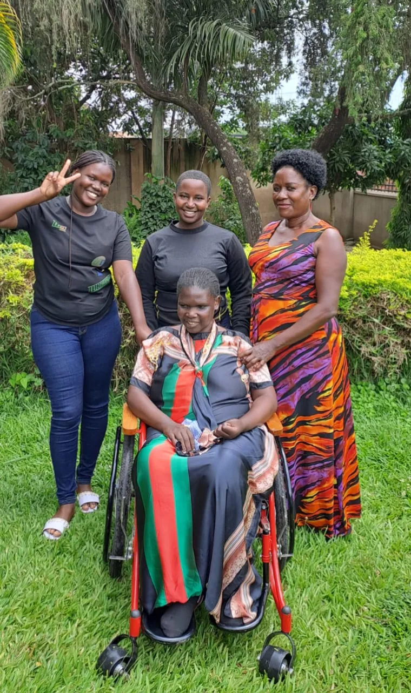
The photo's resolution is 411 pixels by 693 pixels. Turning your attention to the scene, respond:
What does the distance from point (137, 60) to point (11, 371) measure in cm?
647

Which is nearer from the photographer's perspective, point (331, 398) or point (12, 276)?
point (331, 398)

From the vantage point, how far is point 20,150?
38.7ft

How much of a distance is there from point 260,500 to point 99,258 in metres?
1.39

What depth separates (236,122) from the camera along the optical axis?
538 inches

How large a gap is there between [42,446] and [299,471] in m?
1.98

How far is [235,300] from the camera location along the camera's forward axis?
3121mm

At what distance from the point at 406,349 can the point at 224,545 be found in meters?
3.15

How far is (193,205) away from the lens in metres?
2.84

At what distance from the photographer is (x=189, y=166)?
14438 mm

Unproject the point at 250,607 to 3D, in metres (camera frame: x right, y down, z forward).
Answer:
(0.17, 1.02, 2.29)

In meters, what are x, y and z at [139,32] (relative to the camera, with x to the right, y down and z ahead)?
(-1.00, -4.74, 8.84)

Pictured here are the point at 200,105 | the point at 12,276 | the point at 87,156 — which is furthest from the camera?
the point at 200,105

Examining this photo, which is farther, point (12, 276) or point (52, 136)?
point (52, 136)

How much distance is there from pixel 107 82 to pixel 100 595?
37.2 feet

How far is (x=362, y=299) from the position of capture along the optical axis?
15.4 feet

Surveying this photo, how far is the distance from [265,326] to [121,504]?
111 cm

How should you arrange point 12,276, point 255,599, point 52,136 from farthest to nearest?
1. point 52,136
2. point 12,276
3. point 255,599

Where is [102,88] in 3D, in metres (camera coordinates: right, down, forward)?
(-2.17, -5.46, 12.36)

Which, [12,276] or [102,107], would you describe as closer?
[12,276]

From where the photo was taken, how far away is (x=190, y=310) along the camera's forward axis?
2564mm

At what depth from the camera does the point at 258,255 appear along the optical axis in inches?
115

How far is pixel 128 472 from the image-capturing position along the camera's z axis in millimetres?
2518
